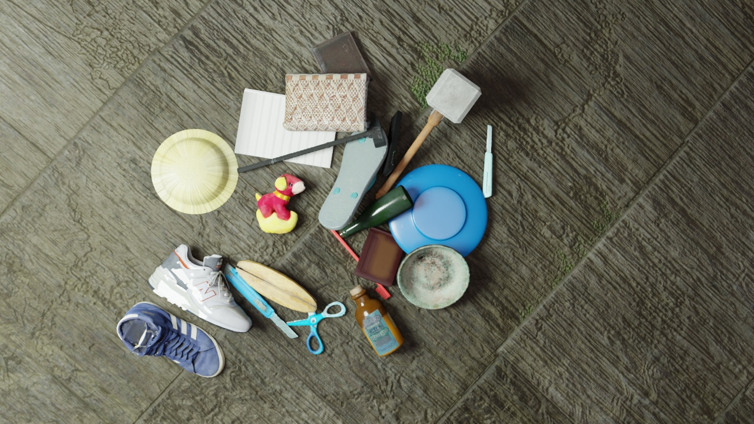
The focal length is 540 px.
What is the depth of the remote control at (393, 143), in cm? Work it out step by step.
Opposite edges: (397, 111), (387, 176)
Physical size across the line of sight ≈ 14.2 cm
Size in pixels = √((397 − 387)² + (176 − 111)²) = 66 px
Depth = focal length × physical size / size in pixels = 540 × 14.2 / 66 = 116.2 cm
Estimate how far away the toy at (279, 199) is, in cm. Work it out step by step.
Opposite edges: (284, 173), (284, 233)
Physical size across the line of sight ≈ 13.0 cm
Size in pixels = 233 − 173 = 60 px
Depth = focal length × physical size / size in pixels = 540 × 13.0 / 60 = 117.0 cm
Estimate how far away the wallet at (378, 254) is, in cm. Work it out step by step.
Opposite edges: (389, 233), (372, 281)
Physical size across the line of sight ≈ 11.2 cm
Size in pixels = √((389 − 372)² + (281 − 233)²) = 51 px
Depth = focal length × physical size / size in pixels = 540 × 11.2 / 51 = 118.6 cm
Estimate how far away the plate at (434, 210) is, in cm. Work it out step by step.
Opposite edges: (389, 222), (487, 221)
Physical size across the line of sight ≈ 21.8 cm
Size in pixels = √((487 − 389)² + (222 − 221)²) = 98 px
Depth = focal length × physical size / size in pixels = 540 × 21.8 / 98 = 120.1 cm
